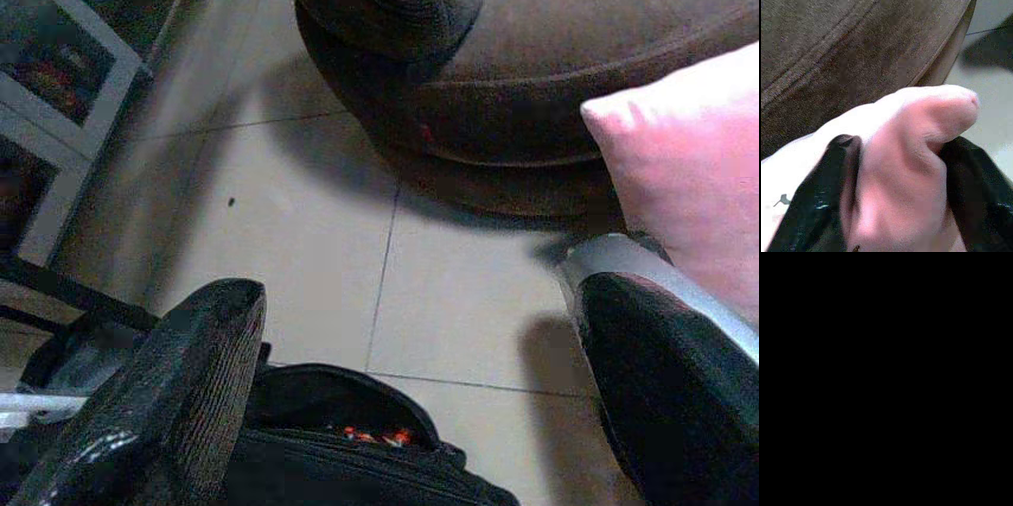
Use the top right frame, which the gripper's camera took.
At what distance from the camera does the pink fabric near 913,158 appear? Answer in centimetres. No need to be exact. Spell it out. Eight centimetres
Tell me whether the spot at pixel 878,87 is closer to the camera than the spot at pixel 931,196. No
Depth to the spot at pixel 802,198, please. Answer in centimetres. No need to be exact. Spell it out. Six centimetres
Which is farther from the spot the photo was taken from, the spot at pixel 775,8 or the spot at pixel 926,138? The spot at pixel 775,8
